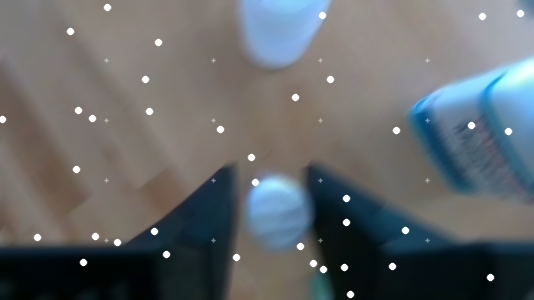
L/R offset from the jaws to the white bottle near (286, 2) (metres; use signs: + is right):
+0.004
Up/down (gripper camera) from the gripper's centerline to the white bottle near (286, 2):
up
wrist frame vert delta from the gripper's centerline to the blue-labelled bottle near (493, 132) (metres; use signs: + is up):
+0.015
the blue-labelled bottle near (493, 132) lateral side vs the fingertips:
right
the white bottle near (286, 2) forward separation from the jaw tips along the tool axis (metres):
0.017
